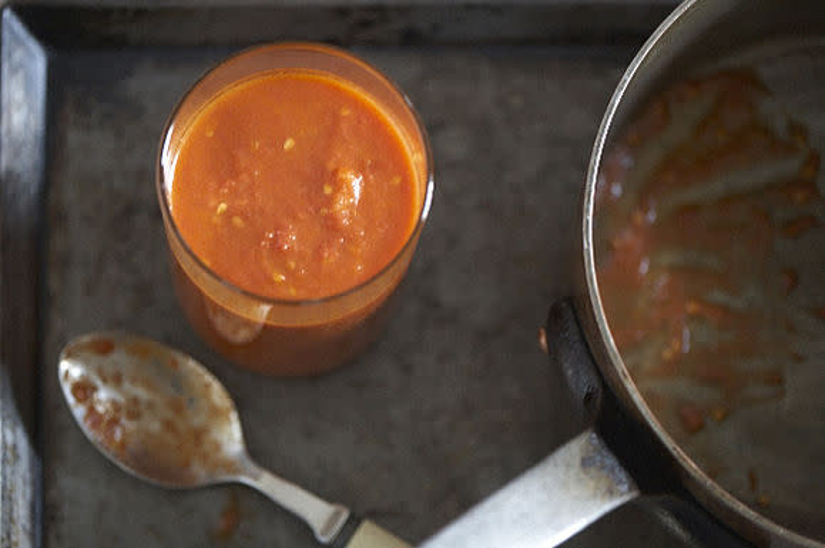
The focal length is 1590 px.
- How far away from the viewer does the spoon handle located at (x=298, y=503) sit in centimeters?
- 47.6 centimeters.
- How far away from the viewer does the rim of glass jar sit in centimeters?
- 45.6 centimeters.
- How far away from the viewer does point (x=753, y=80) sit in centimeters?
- 50.7 centimeters.
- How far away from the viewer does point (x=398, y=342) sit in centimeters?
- 50.0 centimeters.
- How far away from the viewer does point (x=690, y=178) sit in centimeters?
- 49.9 centimeters.
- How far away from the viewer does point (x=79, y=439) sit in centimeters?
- 48.4 centimeters.
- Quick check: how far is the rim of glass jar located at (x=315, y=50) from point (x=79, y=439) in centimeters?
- 13.9 centimeters.
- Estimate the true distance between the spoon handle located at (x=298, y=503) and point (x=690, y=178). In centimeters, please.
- 15.8 centimeters.
